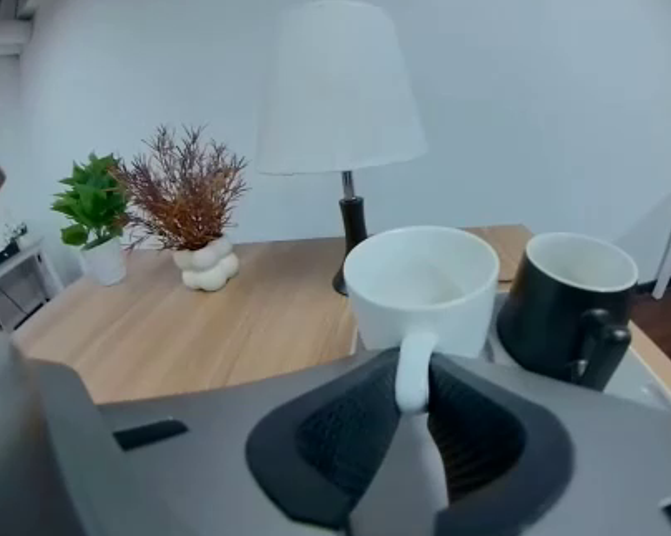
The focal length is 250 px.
(1) Which has more distance from the camera: the spot at (542, 34) or the white cup seen at (419, 286)?
Solution: Farther: the spot at (542, 34)
(2) Which has more distance from the camera: the spot at (558, 203) or the spot at (225, 131)?
Solution: Farther: the spot at (225, 131)
(3) Which has more distance from the camera: the spot at (299, 88) or the spot at (422, 364)?
Solution: Farther: the spot at (299, 88)
(4) From where this photo was taken, how far away is the spot at (354, 233)?
Solution: Around 357 millimeters.
(5) The spot at (347, 191) — depth?
Solution: Around 332 millimeters.
(6) How far is the spot at (422, 364) to the white cup seen at (419, 286)?
Solution: Estimated: 54 millimeters.
(7) What's the straight distance from the spot at (558, 203) over to the spot at (354, 233)?
Solution: My estimate is 982 millimeters.
(8) how far between the spot at (299, 88) and the spot at (347, 191)
Solution: Around 152 millimeters, point to point.
